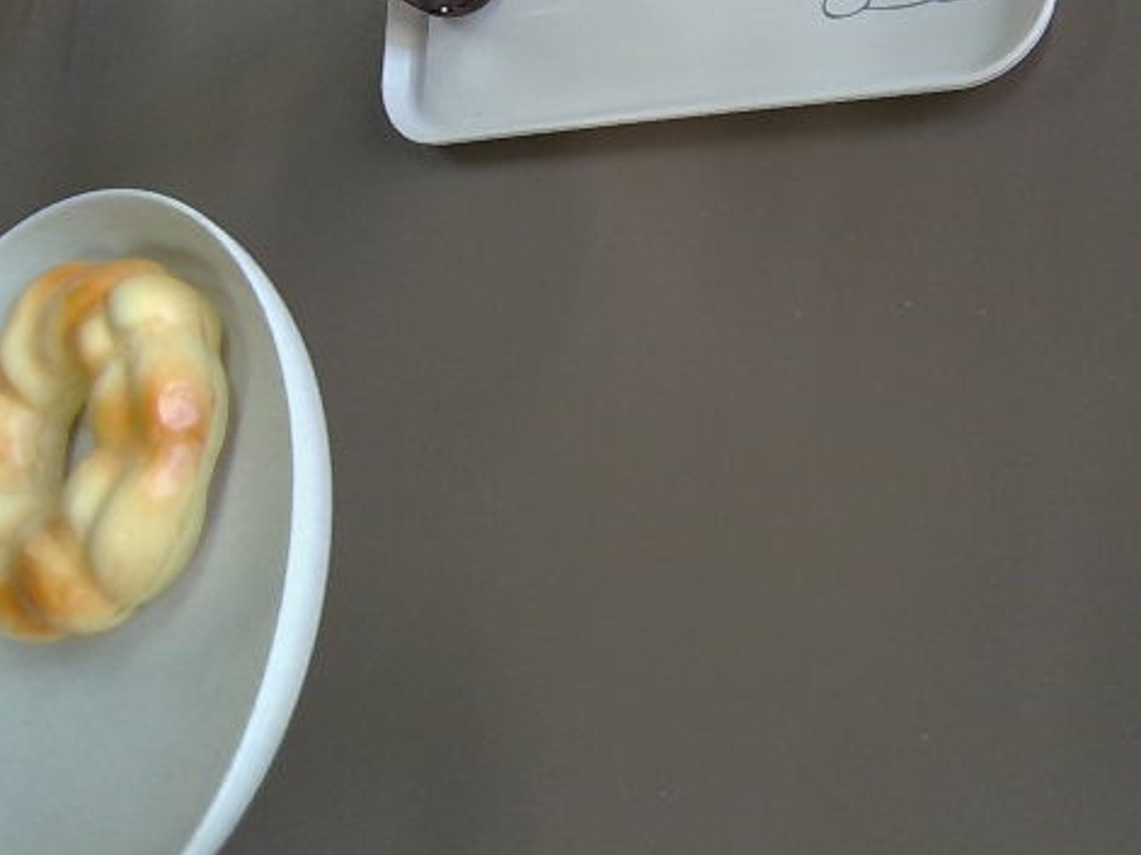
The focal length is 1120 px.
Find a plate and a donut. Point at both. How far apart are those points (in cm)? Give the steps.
Plate: at (90, 766), depth: about 30.0 cm
Donut: at (61, 534), depth: about 30.0 cm
Offset in the image plane: about 6.3 cm
Depth offset = 30.0 - 30.0 = 0.0 cm
Distance = sqrt(offset in the image plane^2 + depth offset^2) = sqrt(6.3^2 + 0.0^2) = 6.3 cm
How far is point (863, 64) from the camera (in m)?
0.41
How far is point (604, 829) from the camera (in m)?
0.43
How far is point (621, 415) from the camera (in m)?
0.45
